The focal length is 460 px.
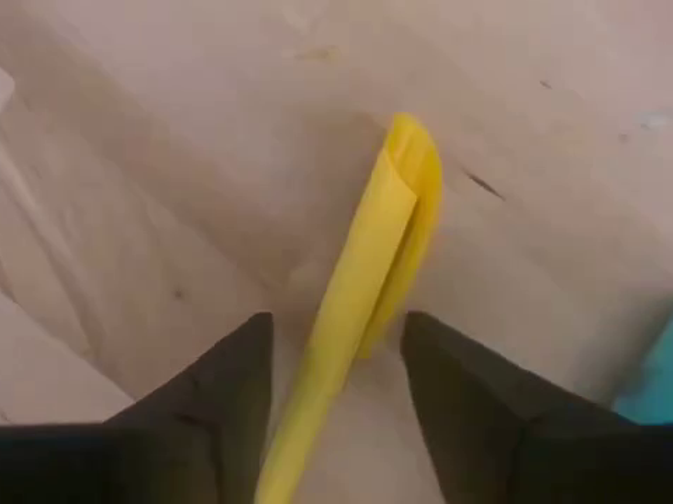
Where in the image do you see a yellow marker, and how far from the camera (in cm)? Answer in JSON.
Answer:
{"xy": [375, 266], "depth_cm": 9.0}

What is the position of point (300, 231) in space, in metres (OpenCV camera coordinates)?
(-0.008, -0.004, 0.094)

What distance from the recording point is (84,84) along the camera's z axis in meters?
0.089

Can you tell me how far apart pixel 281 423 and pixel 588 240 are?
7.4 cm

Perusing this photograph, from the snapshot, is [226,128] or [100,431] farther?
[226,128]

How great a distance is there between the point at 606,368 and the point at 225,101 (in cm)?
9.7

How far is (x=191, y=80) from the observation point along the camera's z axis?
8.9 centimetres

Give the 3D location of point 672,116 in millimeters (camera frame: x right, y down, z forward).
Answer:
(63, -26, 90)

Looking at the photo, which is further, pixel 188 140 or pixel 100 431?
pixel 188 140

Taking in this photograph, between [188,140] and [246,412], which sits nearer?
[246,412]

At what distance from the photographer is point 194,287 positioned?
0.096m

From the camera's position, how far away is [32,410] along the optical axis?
0.335ft

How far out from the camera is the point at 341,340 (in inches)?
3.64

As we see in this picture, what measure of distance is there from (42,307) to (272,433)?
0.059m

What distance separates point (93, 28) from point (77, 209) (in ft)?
0.121

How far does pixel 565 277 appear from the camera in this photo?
0.315 feet

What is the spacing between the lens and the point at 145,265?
9.6cm

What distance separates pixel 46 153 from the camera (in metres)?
0.091
